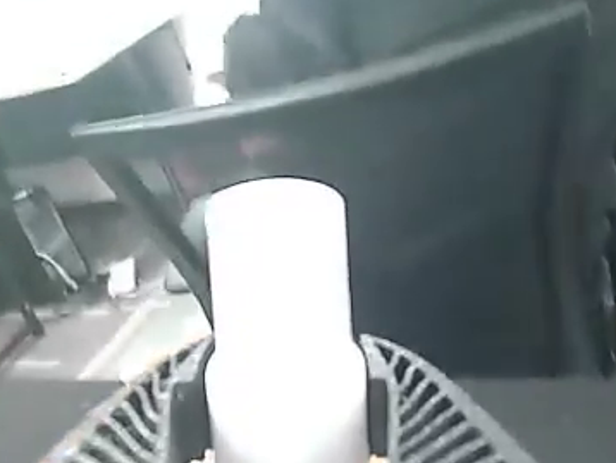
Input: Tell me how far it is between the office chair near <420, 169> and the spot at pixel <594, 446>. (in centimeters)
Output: My estimate is 22.6cm.
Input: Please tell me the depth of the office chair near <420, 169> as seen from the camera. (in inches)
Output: That's 21.9in.
